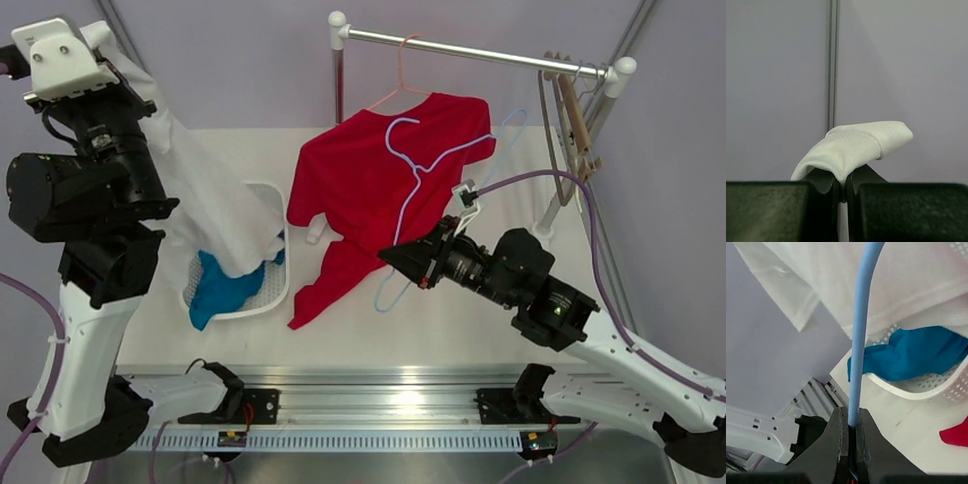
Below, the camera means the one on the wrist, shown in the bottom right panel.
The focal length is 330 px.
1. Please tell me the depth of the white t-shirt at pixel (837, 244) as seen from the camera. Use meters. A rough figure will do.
0.33 m
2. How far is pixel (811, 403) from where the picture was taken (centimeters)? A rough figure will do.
81 cm
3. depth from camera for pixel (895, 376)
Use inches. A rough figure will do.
23 in
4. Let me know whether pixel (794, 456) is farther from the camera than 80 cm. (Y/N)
N
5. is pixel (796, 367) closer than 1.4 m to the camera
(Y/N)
Y
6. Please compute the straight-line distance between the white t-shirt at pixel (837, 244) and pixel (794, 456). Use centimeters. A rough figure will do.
32 cm
